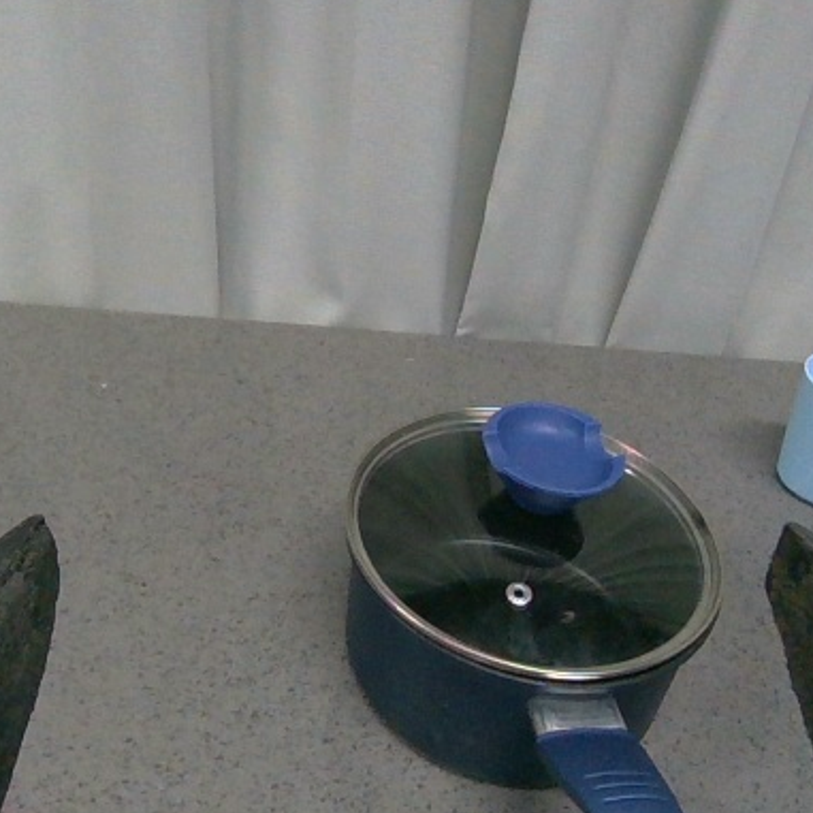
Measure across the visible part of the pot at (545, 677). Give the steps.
Real span ≈ 15.0 cm
Opposite edges: (347, 645), (693, 652)
Apparent span = sqrt((693 - 347)^2 + (652 - 645)^2) = 346 px
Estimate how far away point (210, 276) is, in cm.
69.3
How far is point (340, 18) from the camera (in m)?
0.580
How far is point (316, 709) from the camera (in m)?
0.401
